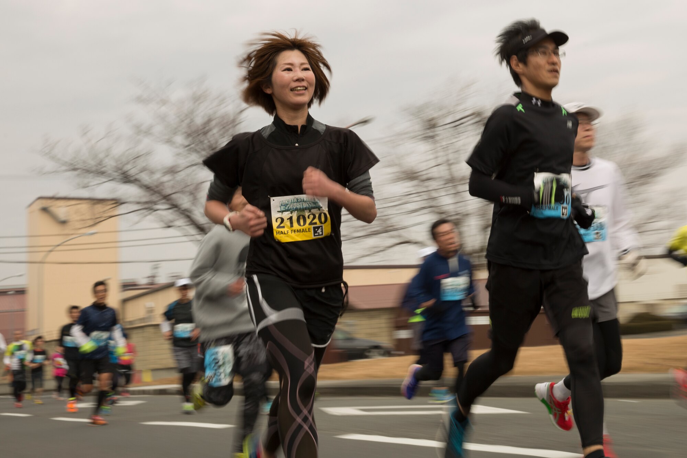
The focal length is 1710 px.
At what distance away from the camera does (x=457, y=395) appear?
27.8 ft

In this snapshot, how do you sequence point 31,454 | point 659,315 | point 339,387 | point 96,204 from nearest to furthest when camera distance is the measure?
point 31,454, point 339,387, point 96,204, point 659,315

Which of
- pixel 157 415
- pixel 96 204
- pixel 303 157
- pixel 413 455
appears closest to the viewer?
pixel 303 157

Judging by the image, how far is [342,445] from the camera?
12.0 metres

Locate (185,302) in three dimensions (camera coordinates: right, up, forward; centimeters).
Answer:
(-213, -100, 2309)

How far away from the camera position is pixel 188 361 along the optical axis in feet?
72.2

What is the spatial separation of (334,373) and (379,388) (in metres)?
8.29

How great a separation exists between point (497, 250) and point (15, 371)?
32.2m

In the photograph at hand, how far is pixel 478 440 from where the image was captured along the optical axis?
1134 cm

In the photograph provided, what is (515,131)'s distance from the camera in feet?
25.2

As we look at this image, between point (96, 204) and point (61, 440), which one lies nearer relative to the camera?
point (61, 440)

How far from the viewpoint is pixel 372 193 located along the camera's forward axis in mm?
7368

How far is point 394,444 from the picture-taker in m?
11.7

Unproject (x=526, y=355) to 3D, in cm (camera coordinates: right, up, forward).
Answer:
(319, -221, 2977)

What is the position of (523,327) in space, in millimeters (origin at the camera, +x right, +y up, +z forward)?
(821, -452, 7815)

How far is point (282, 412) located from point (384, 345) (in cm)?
5705

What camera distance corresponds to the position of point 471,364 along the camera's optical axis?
27.6 ft

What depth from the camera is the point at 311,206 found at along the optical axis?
7168 millimetres

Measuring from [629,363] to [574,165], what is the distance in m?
13.4

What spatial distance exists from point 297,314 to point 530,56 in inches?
73.0

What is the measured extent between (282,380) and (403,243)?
4206 cm

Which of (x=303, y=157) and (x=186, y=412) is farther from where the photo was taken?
(x=186, y=412)

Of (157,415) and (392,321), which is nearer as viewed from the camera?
(157,415)
